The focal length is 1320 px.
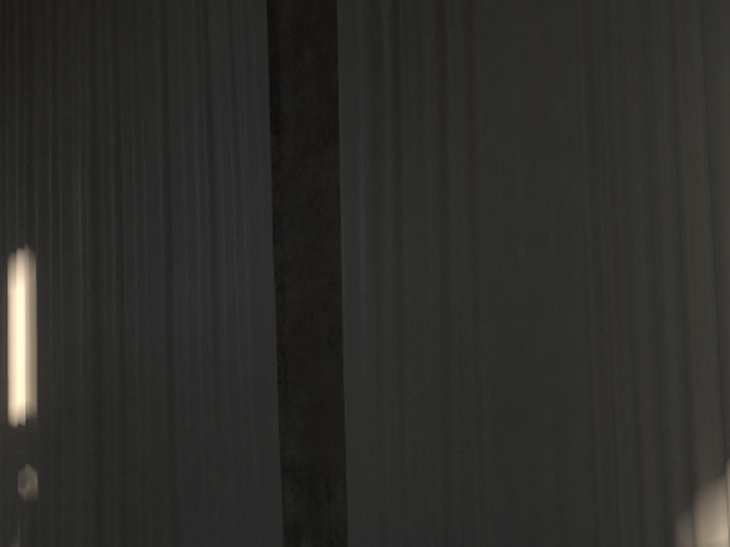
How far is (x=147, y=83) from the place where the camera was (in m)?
13.7

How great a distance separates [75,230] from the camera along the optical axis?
573 inches

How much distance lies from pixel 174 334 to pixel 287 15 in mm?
3241

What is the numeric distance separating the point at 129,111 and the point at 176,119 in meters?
0.86

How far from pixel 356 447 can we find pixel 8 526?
5.96 meters

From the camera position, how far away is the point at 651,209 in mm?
9134

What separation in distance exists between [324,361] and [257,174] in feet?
6.39

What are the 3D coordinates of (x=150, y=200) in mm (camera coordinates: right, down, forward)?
(-2180, -733, 13525)

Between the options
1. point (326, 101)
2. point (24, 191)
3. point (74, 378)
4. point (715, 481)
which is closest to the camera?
point (715, 481)

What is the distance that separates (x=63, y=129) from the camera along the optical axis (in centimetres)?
1484

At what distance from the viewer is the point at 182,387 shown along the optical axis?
42.1ft

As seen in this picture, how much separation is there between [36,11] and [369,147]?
6.10 m

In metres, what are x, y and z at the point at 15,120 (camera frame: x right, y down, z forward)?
(-4.12, -1.78, 15.77)

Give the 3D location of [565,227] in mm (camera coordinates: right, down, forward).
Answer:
(1452, -327, 9620)

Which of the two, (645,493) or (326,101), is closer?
(645,493)

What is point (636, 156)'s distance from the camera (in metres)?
9.27

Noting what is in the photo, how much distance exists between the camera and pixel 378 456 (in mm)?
10761

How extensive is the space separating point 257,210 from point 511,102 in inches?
121

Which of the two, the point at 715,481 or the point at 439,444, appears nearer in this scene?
the point at 715,481

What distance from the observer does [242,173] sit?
1254 cm

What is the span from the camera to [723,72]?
8.82 metres

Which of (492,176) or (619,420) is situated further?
(492,176)

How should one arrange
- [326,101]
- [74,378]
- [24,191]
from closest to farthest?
[326,101], [74,378], [24,191]
